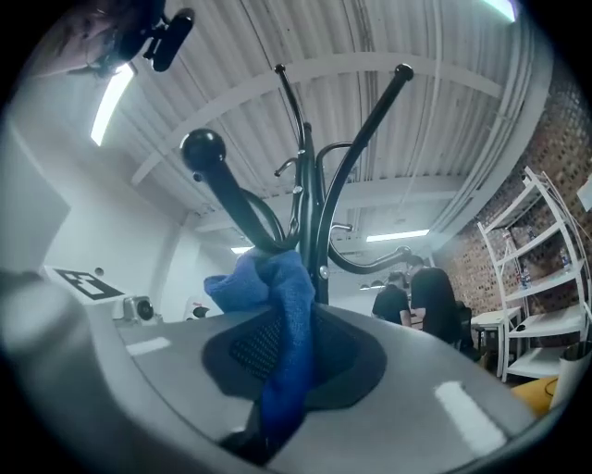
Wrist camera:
please estimate depth for the surface at (228, 335)
Answer in m.

0.06

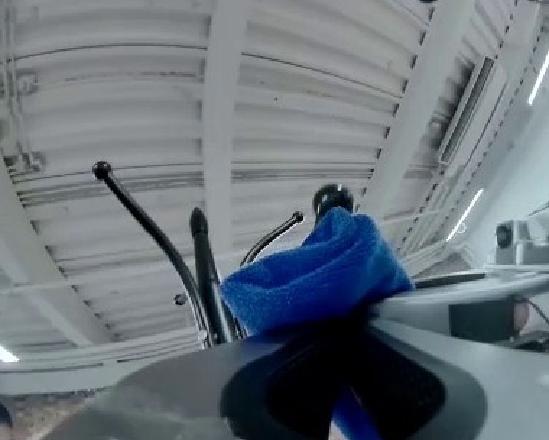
please estimate depth for the pole near (204, 274)
Answer in m.

0.28

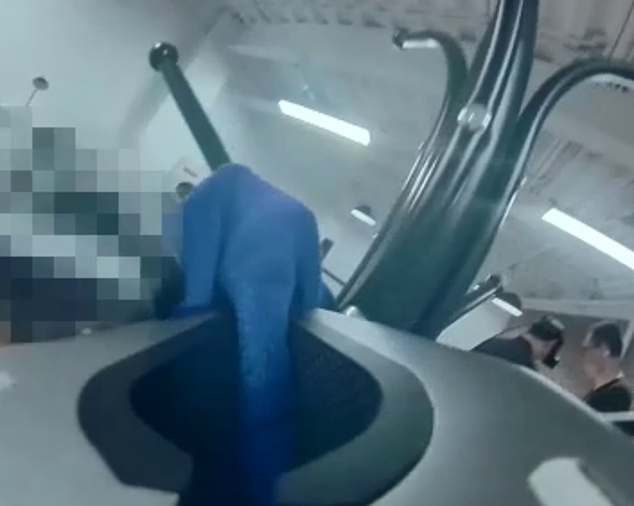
please estimate depth for the surface at (225, 103)
Answer in m.

3.05

